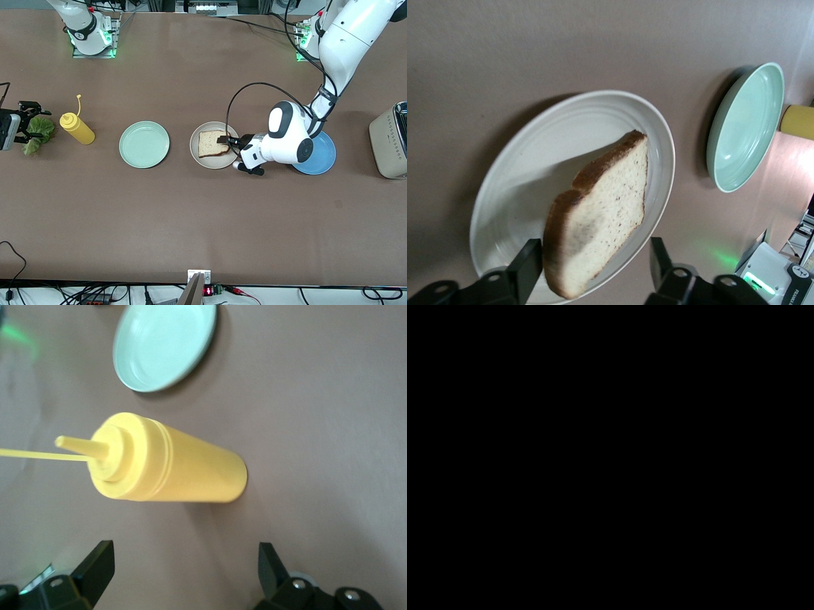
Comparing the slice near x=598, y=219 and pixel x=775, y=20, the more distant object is pixel x=775, y=20.
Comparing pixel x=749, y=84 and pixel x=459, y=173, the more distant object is pixel x=749, y=84.
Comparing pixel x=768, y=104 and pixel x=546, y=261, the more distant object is pixel x=768, y=104.
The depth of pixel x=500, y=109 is 6.5 inches.
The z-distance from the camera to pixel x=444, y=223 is 6.5 inches.
